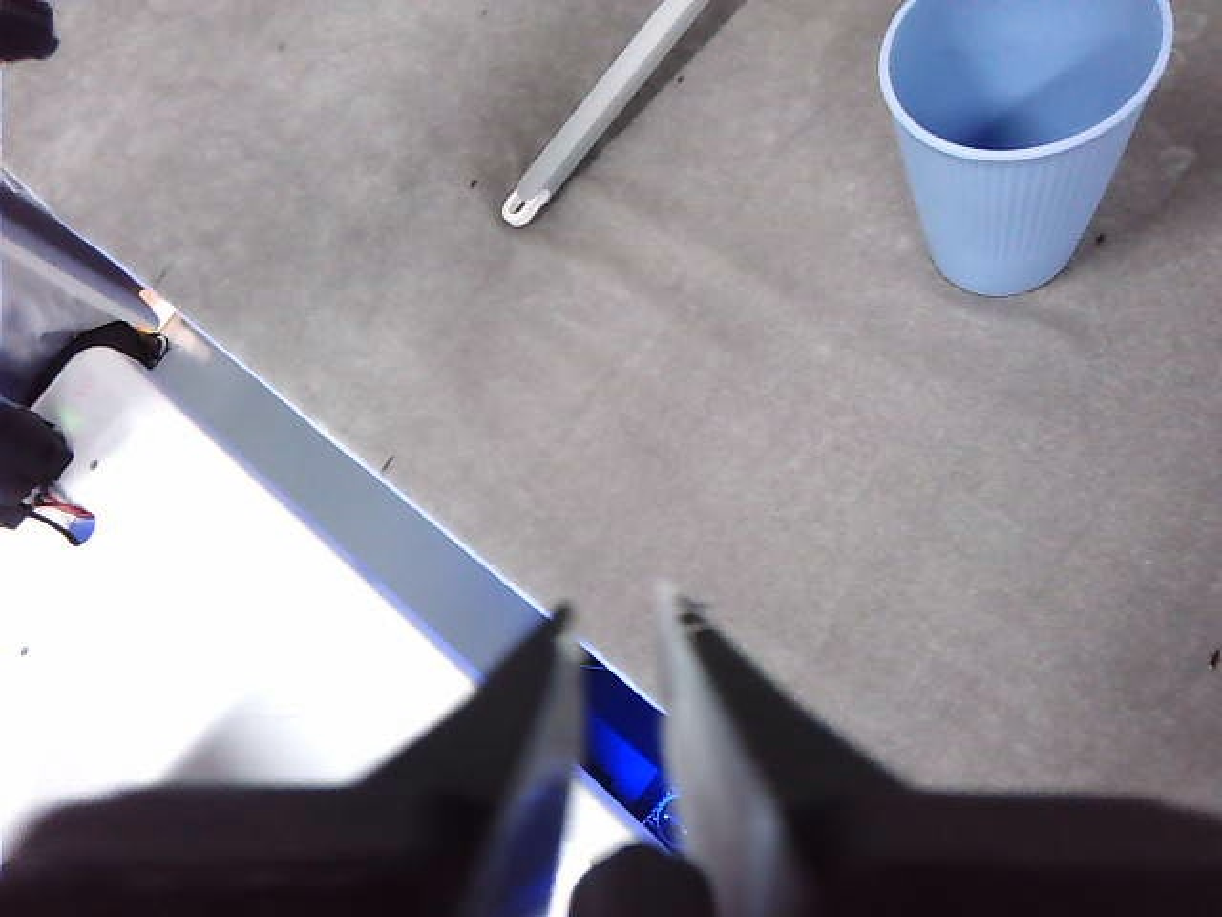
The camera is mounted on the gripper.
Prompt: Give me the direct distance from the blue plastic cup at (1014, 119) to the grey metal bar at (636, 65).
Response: About 0.185 meters.

